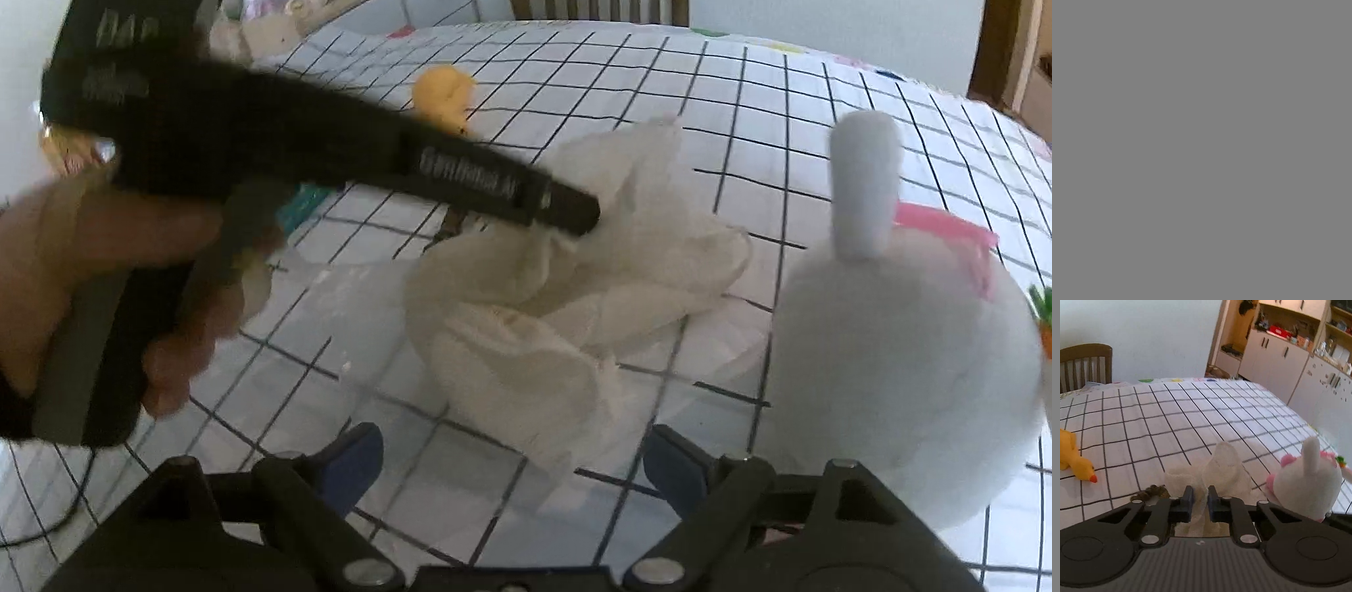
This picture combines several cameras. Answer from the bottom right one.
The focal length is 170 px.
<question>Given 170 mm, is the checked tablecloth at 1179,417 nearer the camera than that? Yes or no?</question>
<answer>No</answer>
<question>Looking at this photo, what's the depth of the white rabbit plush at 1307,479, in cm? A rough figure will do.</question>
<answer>17</answer>
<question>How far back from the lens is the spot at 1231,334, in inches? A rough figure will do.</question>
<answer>102</answer>
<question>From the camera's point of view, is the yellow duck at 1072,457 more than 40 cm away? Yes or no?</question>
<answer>No</answer>
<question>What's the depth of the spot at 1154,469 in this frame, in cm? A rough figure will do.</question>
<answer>22</answer>
